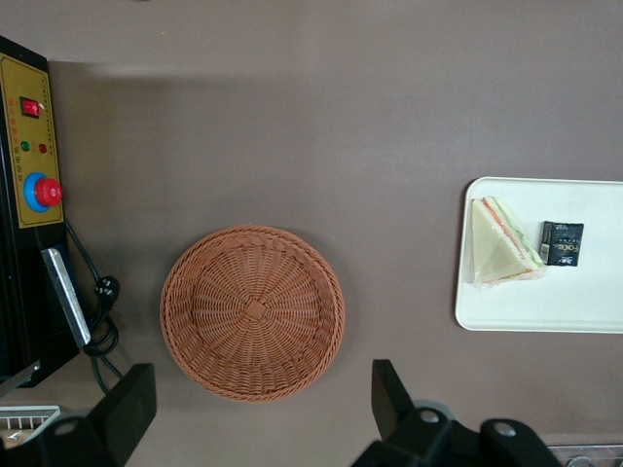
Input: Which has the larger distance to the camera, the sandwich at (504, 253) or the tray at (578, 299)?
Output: the tray
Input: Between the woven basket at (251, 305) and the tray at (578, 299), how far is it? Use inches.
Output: about 23 inches
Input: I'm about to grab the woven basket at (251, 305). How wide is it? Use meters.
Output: about 0.29 meters
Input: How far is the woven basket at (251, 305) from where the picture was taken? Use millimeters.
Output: about 637 millimeters
